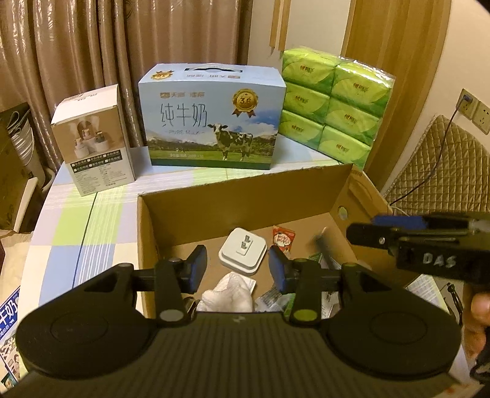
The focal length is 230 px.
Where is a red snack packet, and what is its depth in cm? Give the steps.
Location: (283, 238)
Edges: (273, 236), (292, 243)
Size in the image = sqrt((292 - 273)^2 + (243 - 236)^2) = 20 px
Real size: about 3.4 cm
Depth = focal length * real size / size in the image = 230 * 3.4 / 20 = 39.1 cm
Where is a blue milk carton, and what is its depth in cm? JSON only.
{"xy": [211, 116], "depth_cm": 41.3}
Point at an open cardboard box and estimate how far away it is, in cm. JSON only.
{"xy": [239, 196], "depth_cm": 31.9}
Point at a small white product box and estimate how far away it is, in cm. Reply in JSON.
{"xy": [95, 141], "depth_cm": 34.7}
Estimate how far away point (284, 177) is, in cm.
31.7
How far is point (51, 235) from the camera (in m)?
0.335
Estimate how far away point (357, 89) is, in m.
0.410
